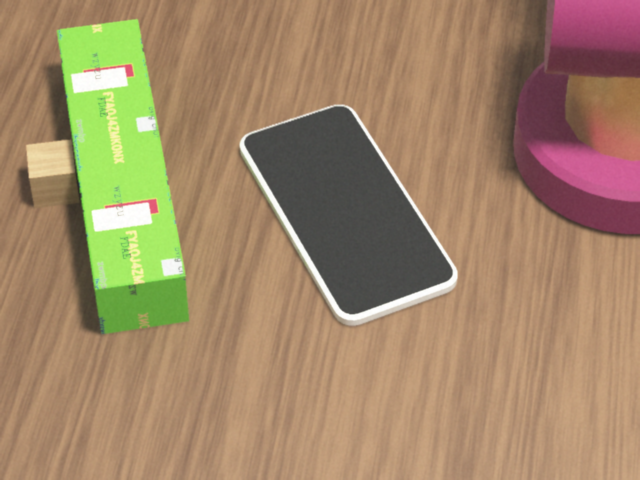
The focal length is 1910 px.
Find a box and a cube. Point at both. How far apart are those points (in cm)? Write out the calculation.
Box: at (122, 179), depth ≈ 103.0 cm
Cube: at (52, 173), depth ≈ 105.2 cm
Difference in the image plane ≈ 4.1 cm
Depth difference = 105.2 − 103.0 = 2.2 cm
Distance = √(difference in the image plane² + depth difference²) = √(4.1² + 2.2²) = 4.7 cm
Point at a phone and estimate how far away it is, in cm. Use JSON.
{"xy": [347, 215], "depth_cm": 105.4}
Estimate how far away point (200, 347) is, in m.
1.006
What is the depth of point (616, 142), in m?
1.037
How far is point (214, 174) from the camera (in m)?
1.085
